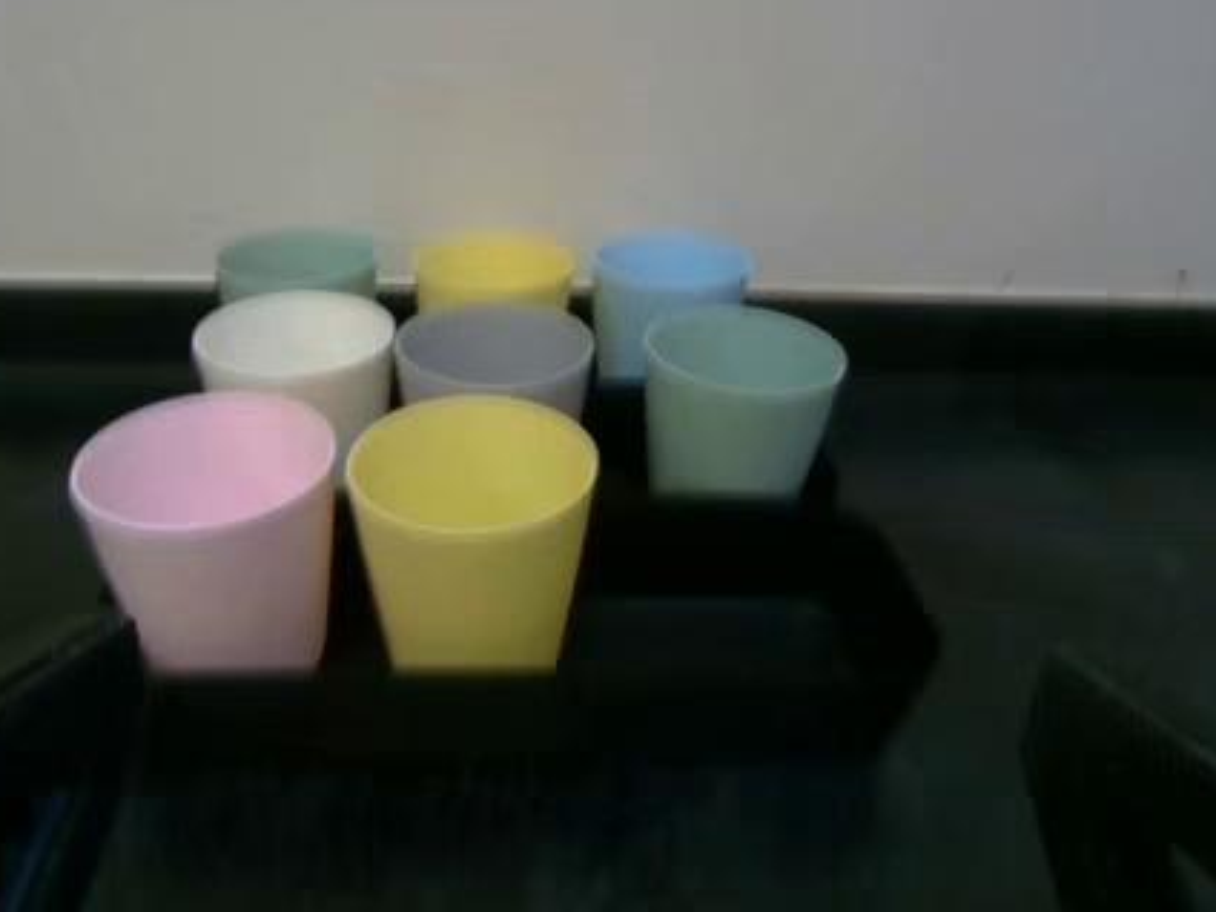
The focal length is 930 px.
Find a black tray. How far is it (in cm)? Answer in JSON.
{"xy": [681, 678], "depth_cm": 26.5}
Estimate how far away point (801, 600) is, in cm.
35.1
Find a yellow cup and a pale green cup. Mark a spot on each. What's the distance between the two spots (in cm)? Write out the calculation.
Yellow cup: pixel (471, 468), depth ~ 30.8 cm
Pale green cup: pixel (706, 397), depth ~ 32.5 cm
Gap in the image plane ~ 8.4 cm
Depth gap = 32.5 - 30.8 = 1.7 cm
Distance = sqrt(gap in the image plane**2 + depth gap**2) = sqrt(8.4**2 + 1.7**2) = 8.6 cm
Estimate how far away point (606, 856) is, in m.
0.259
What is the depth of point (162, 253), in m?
0.489
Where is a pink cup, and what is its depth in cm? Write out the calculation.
Location: (202, 480)
Opposite edges: (202, 397), (202, 669)
Size in the image = 669 - 397 = 272 px
Real size ~ 8.2 cm
Depth = focal length * real size / size in the image = 930 * 8.2 / 272 = 28.0 cm
